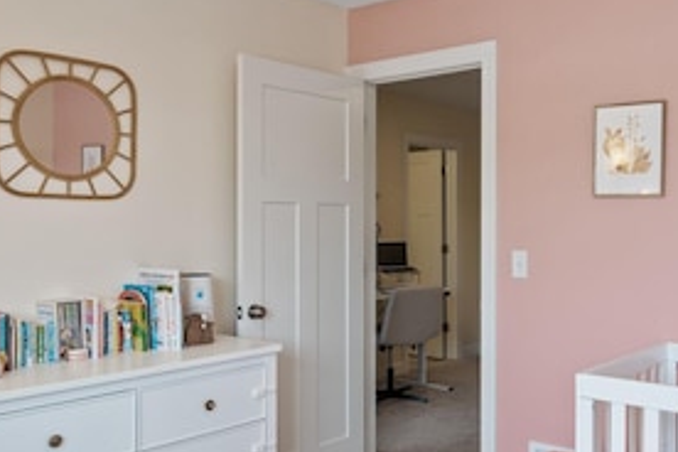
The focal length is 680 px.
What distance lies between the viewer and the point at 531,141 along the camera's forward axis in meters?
2.87

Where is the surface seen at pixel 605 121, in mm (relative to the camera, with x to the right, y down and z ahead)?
(1078, -419, 2622)

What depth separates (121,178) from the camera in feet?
9.14

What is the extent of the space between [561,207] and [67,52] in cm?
198

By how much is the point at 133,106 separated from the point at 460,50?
1412 millimetres

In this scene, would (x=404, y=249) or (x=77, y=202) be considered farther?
(x=404, y=249)

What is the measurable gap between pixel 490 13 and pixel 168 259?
5.72 ft

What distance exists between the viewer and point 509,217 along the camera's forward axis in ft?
9.60

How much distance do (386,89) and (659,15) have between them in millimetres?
3176

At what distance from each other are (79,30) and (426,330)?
3.27 meters

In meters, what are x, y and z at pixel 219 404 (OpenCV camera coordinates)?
(-0.40, 0.63, 2.51)

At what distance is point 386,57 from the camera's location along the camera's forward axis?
3.43m

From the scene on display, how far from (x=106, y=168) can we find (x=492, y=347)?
173 cm

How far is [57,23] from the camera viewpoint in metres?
2.64

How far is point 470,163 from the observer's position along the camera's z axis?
666cm

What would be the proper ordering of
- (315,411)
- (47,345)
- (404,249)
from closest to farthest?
1. (47,345)
2. (315,411)
3. (404,249)

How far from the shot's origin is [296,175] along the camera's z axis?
10.5 ft

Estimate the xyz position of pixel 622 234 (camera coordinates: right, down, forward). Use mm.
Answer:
(1133, 35, 2577)

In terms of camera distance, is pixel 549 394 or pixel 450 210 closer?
pixel 549 394

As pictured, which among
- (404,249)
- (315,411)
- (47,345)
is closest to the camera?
(47,345)

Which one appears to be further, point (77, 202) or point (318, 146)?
point (318, 146)

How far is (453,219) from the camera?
6.45m

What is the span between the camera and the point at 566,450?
2.69 meters
